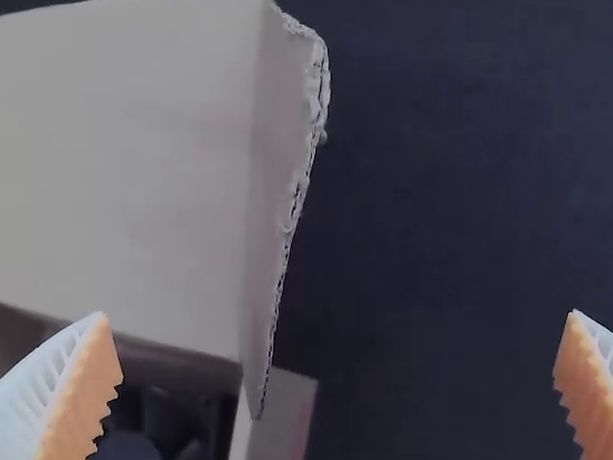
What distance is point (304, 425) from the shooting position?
278mm

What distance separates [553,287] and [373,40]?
6.89 inches

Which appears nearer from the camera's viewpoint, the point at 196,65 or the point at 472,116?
the point at 196,65

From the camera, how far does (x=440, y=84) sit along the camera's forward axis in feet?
1.073

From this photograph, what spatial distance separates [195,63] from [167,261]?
0.070 m

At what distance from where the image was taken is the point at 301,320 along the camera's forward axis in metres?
0.303

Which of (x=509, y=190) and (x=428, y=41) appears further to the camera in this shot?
(x=428, y=41)

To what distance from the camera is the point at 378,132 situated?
326 mm

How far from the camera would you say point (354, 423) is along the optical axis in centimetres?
28.0

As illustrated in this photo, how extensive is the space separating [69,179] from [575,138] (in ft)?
0.816

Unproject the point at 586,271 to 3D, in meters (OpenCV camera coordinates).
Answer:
(0.137, 0.020, 0.276)

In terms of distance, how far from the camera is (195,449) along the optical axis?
0.276 metres

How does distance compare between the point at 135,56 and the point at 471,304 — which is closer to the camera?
the point at 135,56

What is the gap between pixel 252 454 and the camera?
207mm

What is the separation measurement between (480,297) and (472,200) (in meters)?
0.050

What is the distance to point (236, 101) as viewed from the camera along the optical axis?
0.199 metres

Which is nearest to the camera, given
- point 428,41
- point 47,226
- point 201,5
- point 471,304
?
point 201,5

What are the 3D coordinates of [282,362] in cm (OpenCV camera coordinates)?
(-1.2, 6.5, 29.8)

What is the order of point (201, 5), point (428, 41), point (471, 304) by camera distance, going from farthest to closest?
point (428, 41), point (471, 304), point (201, 5)

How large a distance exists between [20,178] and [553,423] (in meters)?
0.262

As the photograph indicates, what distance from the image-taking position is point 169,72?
0.205 metres

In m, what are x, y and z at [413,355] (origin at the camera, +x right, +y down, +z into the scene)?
(0.050, 0.059, 0.284)

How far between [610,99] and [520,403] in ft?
0.571
